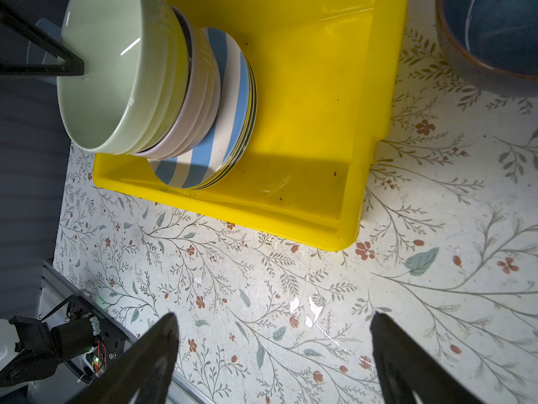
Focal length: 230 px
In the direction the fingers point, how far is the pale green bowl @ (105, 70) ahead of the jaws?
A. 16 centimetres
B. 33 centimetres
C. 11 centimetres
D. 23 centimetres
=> D
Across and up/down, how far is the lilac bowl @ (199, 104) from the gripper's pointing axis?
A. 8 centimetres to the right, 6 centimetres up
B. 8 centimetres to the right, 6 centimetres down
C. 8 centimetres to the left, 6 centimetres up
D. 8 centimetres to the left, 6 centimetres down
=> C
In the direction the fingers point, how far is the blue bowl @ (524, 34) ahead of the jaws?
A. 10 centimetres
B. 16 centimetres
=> B
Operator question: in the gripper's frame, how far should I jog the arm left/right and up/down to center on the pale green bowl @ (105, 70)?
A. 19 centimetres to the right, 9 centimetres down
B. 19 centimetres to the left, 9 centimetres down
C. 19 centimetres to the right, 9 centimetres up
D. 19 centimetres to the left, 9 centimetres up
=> D
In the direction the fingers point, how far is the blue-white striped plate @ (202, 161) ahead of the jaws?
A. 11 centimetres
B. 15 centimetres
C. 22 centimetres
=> C
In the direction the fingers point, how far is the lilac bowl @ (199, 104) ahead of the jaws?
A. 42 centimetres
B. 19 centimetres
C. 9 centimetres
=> B
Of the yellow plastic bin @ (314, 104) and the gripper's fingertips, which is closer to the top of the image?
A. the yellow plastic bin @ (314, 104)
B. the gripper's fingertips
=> A
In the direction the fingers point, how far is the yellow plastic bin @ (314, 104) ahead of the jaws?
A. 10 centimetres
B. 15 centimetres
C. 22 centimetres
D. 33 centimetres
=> C
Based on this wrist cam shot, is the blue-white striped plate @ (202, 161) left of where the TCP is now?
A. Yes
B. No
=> A
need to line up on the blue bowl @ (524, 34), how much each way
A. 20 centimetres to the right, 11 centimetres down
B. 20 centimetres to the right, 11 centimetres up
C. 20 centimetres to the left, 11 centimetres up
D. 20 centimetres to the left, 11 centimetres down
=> B
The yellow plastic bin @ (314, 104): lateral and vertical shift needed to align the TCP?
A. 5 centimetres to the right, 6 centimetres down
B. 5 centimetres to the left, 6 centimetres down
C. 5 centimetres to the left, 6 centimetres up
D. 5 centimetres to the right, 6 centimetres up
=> D
